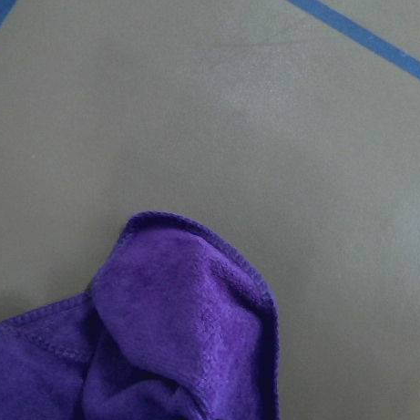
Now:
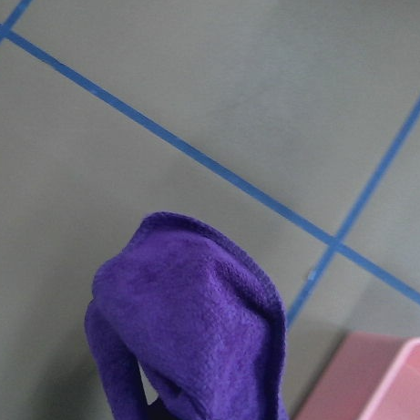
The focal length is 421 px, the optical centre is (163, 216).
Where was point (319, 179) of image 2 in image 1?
out of view
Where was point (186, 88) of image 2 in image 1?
out of view
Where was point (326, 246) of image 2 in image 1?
out of view
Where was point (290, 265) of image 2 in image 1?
out of view
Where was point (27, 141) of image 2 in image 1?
[147, 70]
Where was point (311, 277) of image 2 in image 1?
out of view
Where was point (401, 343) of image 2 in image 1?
out of view
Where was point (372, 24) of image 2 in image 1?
out of view
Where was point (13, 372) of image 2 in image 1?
out of view
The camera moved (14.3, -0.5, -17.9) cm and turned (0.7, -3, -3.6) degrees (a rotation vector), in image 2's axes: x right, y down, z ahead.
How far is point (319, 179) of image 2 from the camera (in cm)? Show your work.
In image 1: out of view, so can't triangulate
Depth by eye ≈ 43.0 cm
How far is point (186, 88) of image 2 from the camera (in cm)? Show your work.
In image 1: out of view, so can't triangulate
Depth by eye ≈ 43.2 cm
